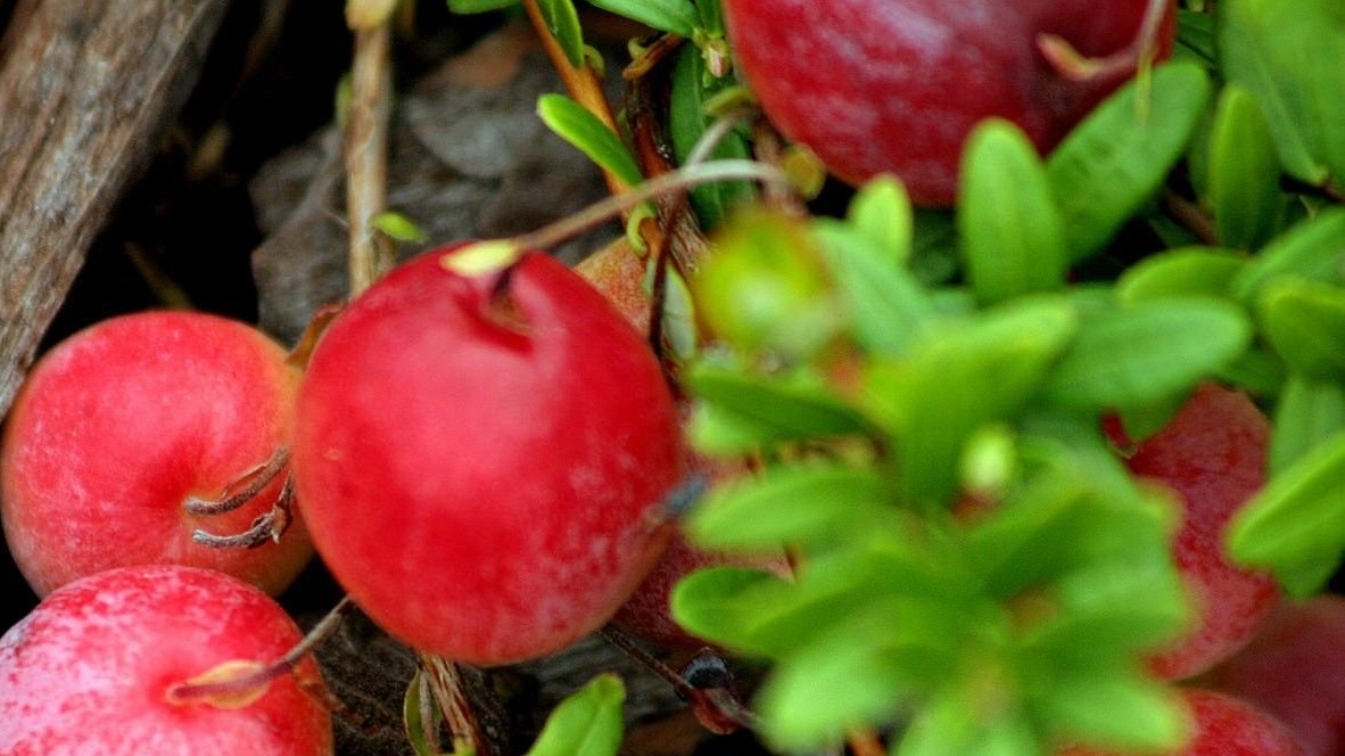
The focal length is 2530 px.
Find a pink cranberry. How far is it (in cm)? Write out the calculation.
Position in the image: (485, 455)
Edge pixels: (444, 256), (522, 657)
Apparent span = √((522 − 444)² + (657 − 256)²) = 409 px
Real span ≈ 1.7 cm
Distance from the camera = focal length × real span / apparent span = 2530 × 1.7 / 409 = 10.5 cm
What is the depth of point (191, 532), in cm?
13.3
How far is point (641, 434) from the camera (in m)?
0.106
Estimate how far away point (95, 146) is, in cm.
14.3
